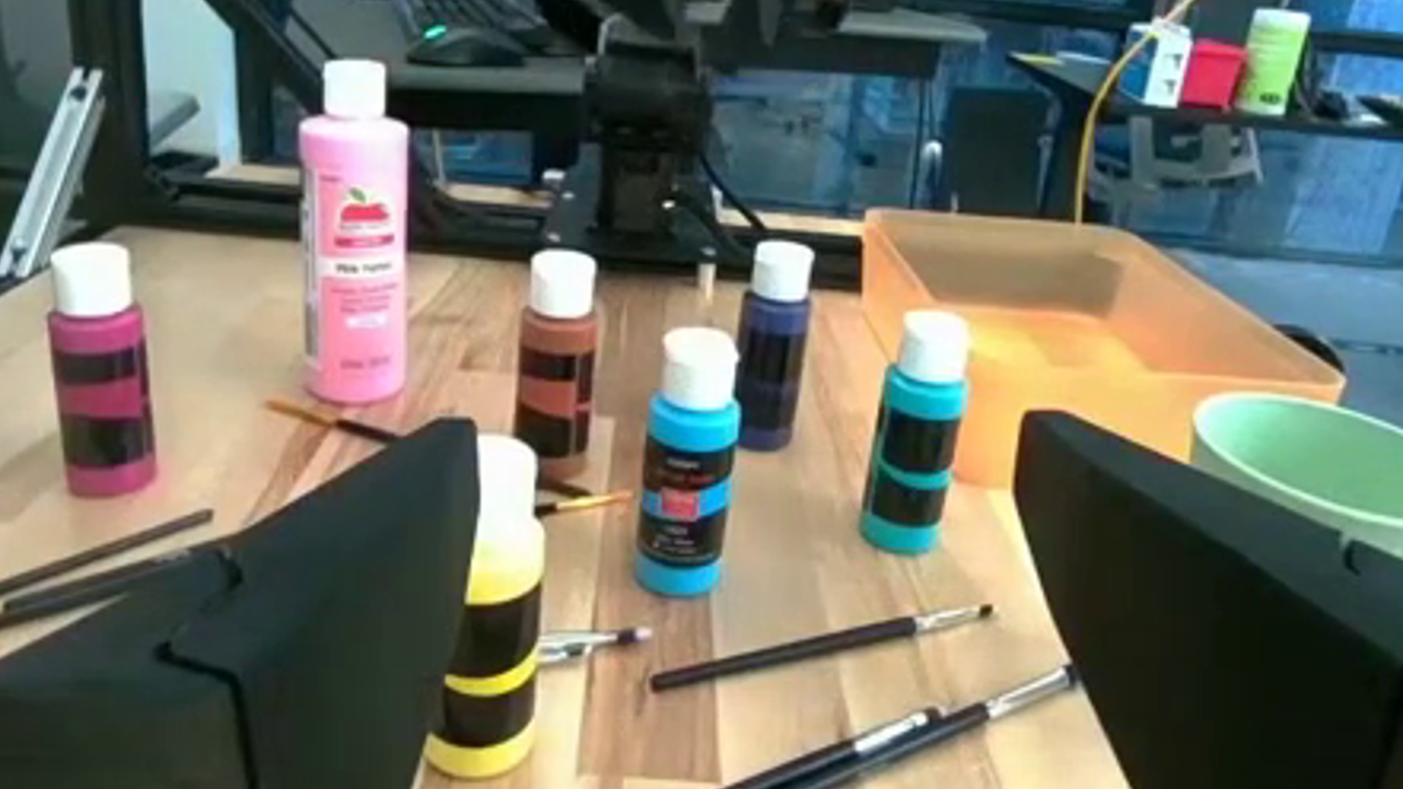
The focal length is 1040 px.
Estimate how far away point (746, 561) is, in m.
0.419
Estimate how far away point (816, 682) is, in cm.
35.4
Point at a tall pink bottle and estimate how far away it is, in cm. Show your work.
Pixel: (354, 141)
Edge pixels: (354, 62), (354, 402)
Size in pixels = 402 - 62 = 340 px
Physical size: about 16.4 cm
Distance from the camera = focal length * physical size / size in pixels = 1040 * 16.4 / 340 = 50.2 cm
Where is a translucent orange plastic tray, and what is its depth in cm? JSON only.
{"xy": [1111, 338], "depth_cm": 68.8}
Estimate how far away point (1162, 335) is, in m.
0.621
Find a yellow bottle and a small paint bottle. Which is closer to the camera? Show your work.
Yellow bottle: pixel (481, 733), depth: about 29.7 cm
Small paint bottle: pixel (927, 373), depth: about 41.2 cm
Compare the depths: 29.7 < 41.2
Closer to the camera: yellow bottle
